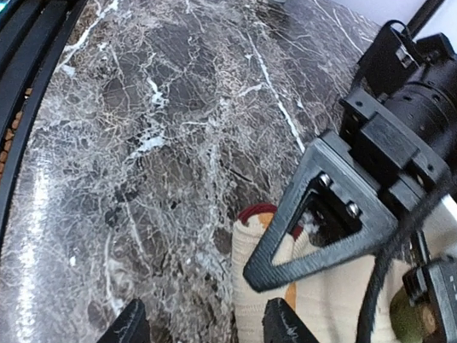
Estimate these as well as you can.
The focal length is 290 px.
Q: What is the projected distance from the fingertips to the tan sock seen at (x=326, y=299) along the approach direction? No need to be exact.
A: 5 cm along the approach axis.
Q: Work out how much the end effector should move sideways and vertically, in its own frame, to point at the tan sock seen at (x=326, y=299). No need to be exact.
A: Aligning the claw with the tan sock seen at (x=326, y=299) in the gripper's own frame takes 8 cm right and 7 cm down.
